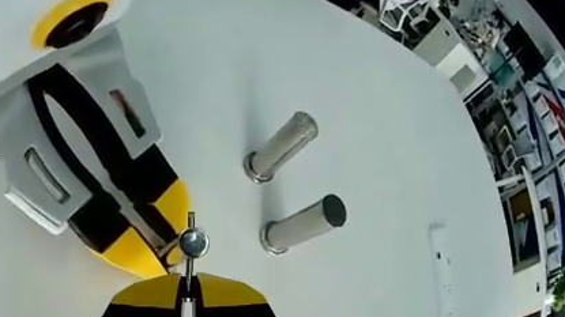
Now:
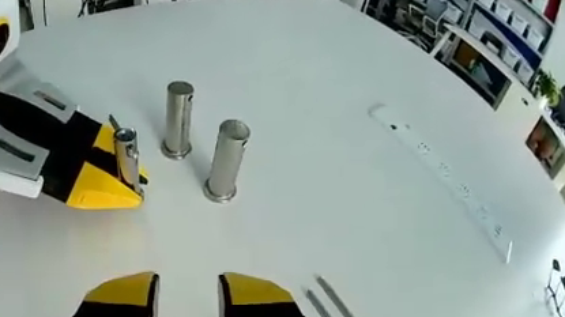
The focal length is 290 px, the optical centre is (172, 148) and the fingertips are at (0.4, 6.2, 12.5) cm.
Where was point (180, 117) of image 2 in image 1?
[286, 148]
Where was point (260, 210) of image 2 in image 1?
[297, 280]
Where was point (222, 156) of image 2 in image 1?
[303, 220]
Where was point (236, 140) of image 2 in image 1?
[329, 222]
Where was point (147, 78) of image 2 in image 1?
[263, 68]
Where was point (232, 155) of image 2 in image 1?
[313, 227]
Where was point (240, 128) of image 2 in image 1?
[341, 212]
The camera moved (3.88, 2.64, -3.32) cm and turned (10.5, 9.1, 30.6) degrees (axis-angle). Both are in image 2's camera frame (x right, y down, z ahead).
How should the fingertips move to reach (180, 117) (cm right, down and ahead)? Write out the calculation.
Match in image 1: (286, 148)
Lens distortion: too large to triangulate
Depth ≈ 21.9 cm
Right of the camera = (x - centre x) × depth / focal length = (180 - 172) × 21.9 / 290 = 0.6 cm
Down from the camera = (y - centre y) × depth / focal length = (117 - 148) × 21.9 / 290 = -2.3 cm
Offset = (right, down, depth) - fingertips = (0.6, -2.3, 21.9) - (0.4, 6.2, 12.5) = (0.2, -8.5, 9.4) cm
If I closed now, would that point be between the fingertips? no
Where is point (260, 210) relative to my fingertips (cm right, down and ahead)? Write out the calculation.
Match in image 1: (297, 280)
Lens distortion: too large to triangulate
Depth ≈ 21.2 cm
Right of the camera ≈ 6.7 cm
Down from the camera ≈ 4.8 cm
Offset = (right, down, depth) - fingertips = (6.7, 4.8, 21.2) - (0.4, 6.2, 12.5) = (6.3, -1.4, 8.7) cm
If I closed now, would that point be between the fingertips? no
